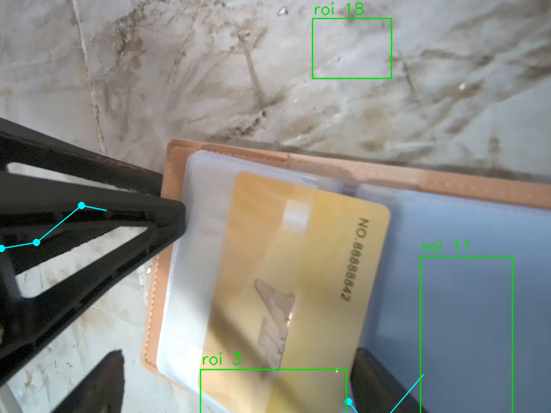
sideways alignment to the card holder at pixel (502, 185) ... 75 millimetres right.
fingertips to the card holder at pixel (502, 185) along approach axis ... 14 millimetres.
